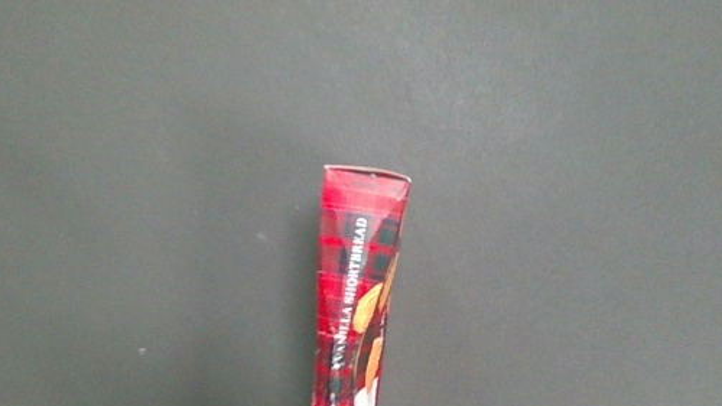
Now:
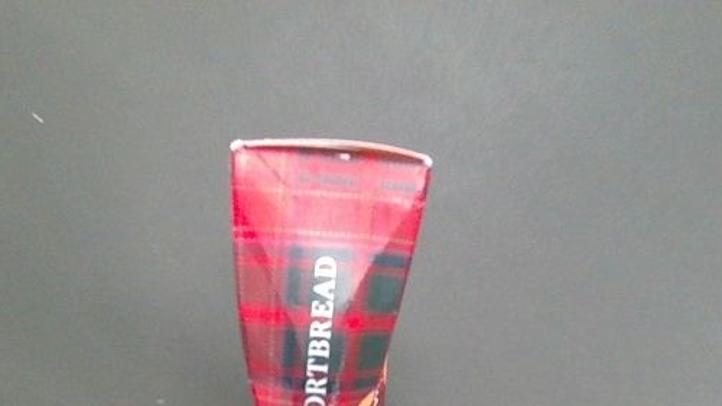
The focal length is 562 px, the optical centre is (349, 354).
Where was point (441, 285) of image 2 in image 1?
[503, 247]
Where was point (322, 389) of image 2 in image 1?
moved
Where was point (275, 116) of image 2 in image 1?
[336, 19]
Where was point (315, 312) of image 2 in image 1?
moved
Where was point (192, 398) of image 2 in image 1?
[185, 351]
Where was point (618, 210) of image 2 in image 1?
[715, 184]
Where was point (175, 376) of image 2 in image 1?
[167, 322]
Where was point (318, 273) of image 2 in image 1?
moved
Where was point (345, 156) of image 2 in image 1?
moved
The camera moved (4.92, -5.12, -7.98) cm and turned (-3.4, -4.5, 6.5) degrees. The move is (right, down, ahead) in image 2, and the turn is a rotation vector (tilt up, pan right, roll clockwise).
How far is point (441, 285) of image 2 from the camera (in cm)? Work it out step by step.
In image 1: (503, 247)
Lens distortion: small
Without the rotation = (503, 247) rotated by (3.4, 4.5, -6.5) degrees = (538, 189)
Disparity in x = 538 - 441 = 97 px
Pixels from centre = 538 - 349 = 189 px
Depth = (focal length * move right - pixels from centre * move ahead) / disparity = (562 * 4.92 - 189 * (-7.98)) / 97 = (2765.04 - (-1508.22)) / 97 = 4273.26 / 97 = 44.1 cm
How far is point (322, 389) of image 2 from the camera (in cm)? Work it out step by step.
In image 1: it moved, so can't triangulate
Depth by eye ~ 11.3 cm
